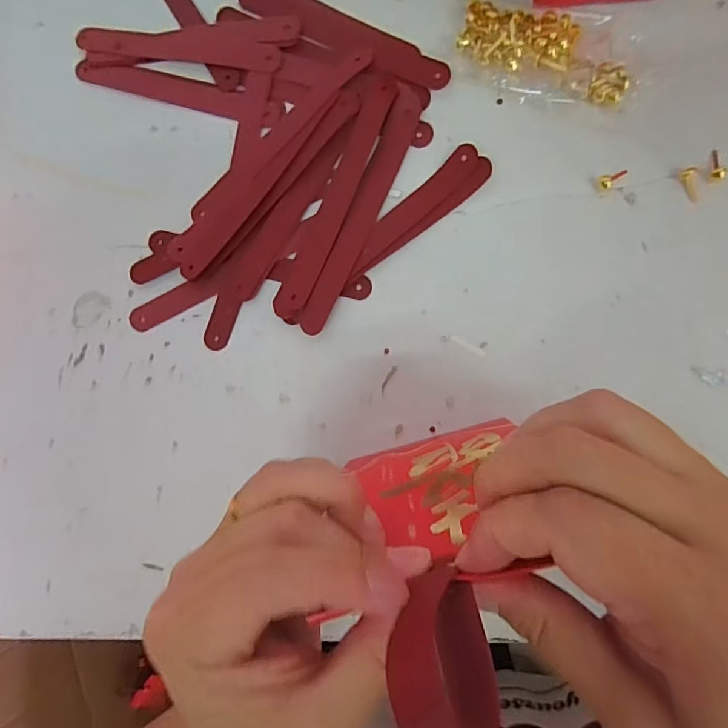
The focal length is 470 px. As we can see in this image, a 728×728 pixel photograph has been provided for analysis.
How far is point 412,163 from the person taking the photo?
0.250 meters

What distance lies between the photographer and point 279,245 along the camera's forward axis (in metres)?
0.257

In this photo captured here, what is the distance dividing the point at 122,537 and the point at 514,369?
23.6 centimetres

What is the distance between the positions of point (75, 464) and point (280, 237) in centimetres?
17.8

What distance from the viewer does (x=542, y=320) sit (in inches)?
9.36

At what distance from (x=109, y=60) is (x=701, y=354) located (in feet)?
1.182

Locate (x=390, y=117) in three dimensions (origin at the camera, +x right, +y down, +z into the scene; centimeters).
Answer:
(1.4, -12.9, 24.7)

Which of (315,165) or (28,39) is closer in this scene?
(315,165)

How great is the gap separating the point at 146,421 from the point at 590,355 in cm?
24.1

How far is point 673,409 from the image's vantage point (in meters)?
0.226

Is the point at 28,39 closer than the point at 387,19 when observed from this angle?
No

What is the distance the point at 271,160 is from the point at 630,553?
246 millimetres

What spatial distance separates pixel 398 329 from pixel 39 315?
0.214m

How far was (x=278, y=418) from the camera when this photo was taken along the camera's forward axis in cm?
25.7

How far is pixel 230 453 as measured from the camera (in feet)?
0.859

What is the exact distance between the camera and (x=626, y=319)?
0.231 meters

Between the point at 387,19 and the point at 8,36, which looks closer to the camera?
the point at 387,19

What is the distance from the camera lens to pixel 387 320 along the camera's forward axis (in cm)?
25.0

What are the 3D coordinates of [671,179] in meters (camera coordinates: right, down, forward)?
(0.149, -0.089, 0.228)

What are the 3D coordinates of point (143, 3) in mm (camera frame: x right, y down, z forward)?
(-130, -213, 278)

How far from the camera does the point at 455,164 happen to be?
0.795 ft
